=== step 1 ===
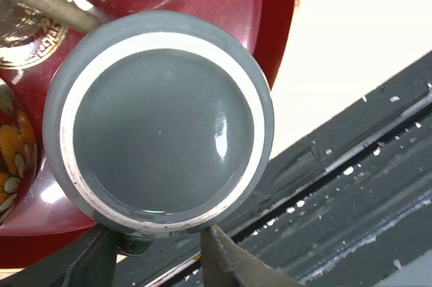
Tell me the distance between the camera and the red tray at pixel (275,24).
17.0 centimeters
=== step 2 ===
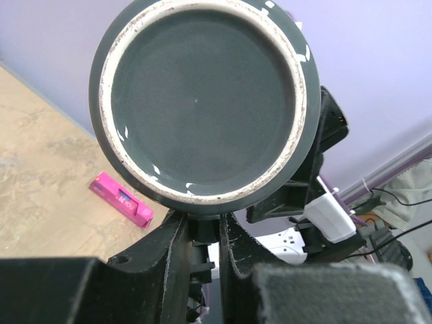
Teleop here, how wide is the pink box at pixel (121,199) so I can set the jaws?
5.0 centimeters
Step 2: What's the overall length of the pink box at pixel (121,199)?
16.3 centimeters
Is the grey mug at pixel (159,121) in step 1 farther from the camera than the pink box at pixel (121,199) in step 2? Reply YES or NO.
NO
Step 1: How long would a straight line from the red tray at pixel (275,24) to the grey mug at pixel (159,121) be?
10.8 centimeters
